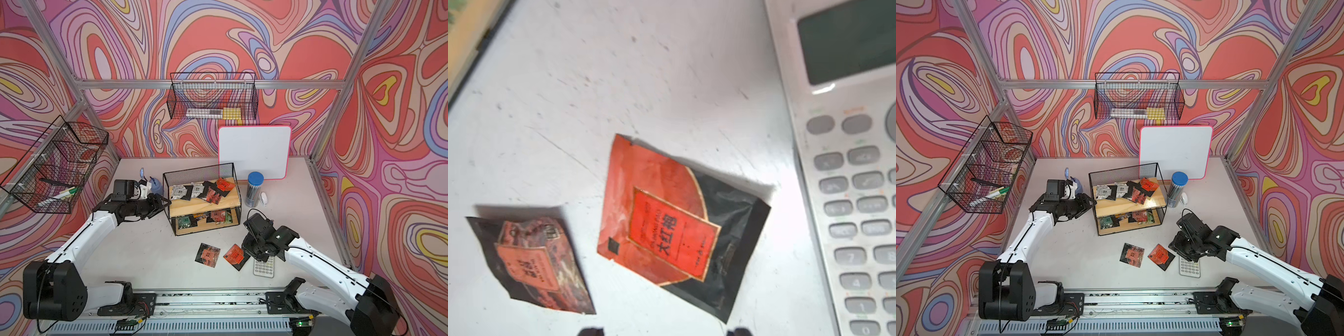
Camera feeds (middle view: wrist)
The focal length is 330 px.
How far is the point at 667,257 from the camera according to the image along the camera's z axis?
19.1 cm

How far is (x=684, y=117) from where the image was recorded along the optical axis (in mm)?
164

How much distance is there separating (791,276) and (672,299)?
76 mm

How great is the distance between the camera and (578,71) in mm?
177

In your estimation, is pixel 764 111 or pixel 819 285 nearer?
pixel 764 111

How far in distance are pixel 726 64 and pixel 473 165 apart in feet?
0.65

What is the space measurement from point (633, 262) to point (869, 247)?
0.423 ft

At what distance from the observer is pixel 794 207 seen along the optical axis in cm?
15.6

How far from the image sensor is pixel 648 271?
0.669ft

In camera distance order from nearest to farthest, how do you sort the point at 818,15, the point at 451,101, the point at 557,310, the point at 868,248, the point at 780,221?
1. the point at 818,15
2. the point at 868,248
3. the point at 780,221
4. the point at 451,101
5. the point at 557,310

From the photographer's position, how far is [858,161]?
0.424 feet

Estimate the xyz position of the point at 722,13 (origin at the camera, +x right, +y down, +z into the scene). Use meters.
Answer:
(0.021, -0.061, 0.140)

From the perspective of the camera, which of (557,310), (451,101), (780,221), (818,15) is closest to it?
(818,15)

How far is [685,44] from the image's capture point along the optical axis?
15.1 cm

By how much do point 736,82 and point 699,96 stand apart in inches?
0.73

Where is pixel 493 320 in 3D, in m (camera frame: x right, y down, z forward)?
(-0.164, 0.130, 0.307)

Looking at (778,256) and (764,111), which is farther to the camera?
(778,256)

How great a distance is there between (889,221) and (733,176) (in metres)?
0.07

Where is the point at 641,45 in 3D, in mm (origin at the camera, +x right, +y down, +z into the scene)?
(-15, -56, 159)

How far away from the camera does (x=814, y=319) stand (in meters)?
0.18

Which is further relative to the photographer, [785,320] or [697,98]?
[785,320]

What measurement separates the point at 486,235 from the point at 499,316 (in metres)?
0.09

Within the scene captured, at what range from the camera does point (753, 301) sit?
18.7 cm
